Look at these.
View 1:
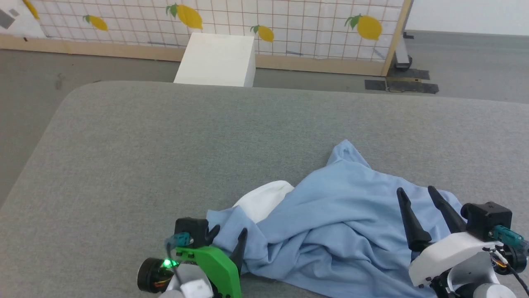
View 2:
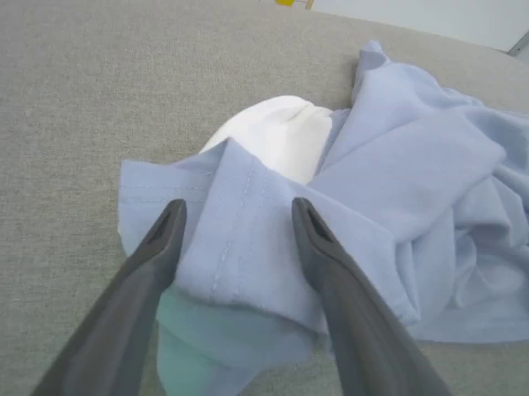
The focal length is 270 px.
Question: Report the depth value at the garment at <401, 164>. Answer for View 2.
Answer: In camera coordinates, the garment at <401, 164> has a depth of 14.8cm.

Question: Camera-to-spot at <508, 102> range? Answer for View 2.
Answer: In camera coordinates, the spot at <508, 102> has a depth of 39.8cm.

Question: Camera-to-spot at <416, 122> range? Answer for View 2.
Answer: Measured from the camera, the spot at <416, 122> is 16.9cm away.

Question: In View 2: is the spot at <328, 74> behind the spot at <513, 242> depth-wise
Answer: Yes.

